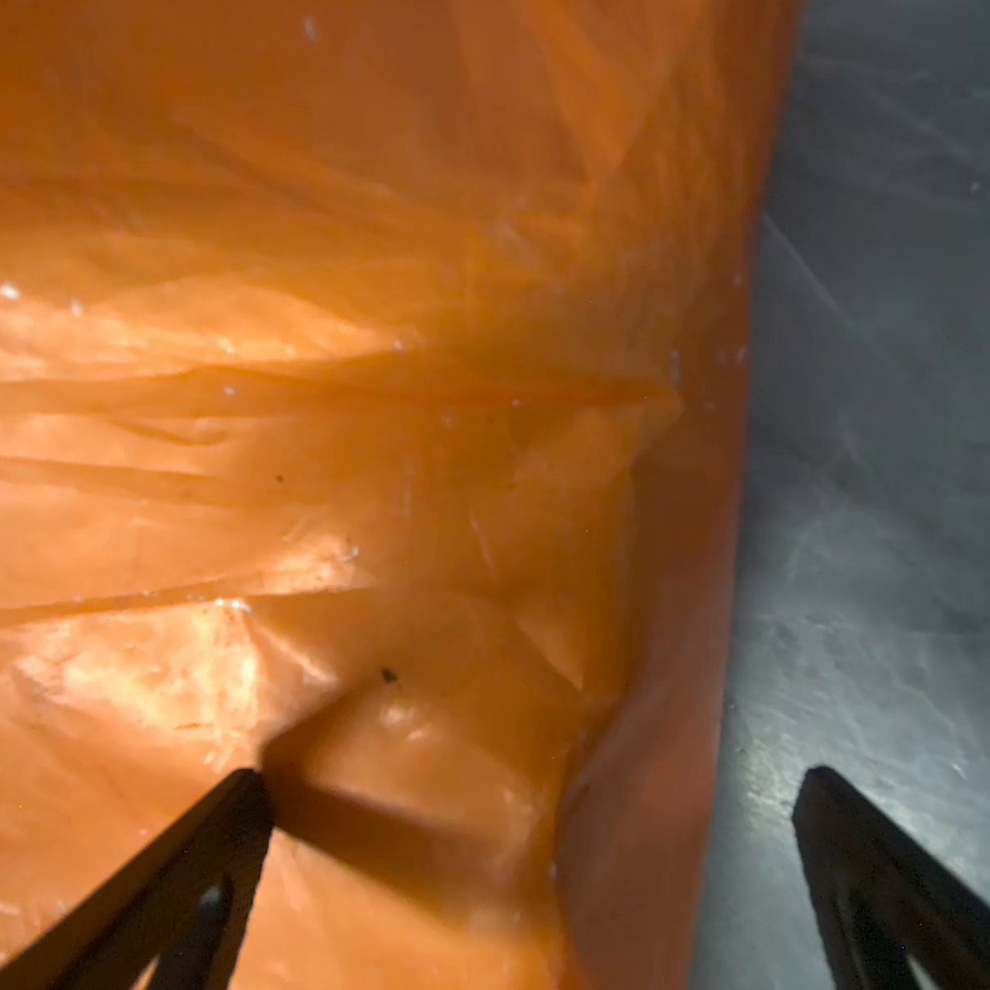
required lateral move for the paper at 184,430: Left
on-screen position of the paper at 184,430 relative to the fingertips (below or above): Above
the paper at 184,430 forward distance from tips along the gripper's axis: 0.9 cm
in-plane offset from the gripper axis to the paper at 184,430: 4.6 cm to the left; 5.9 cm up
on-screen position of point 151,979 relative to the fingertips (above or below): Below
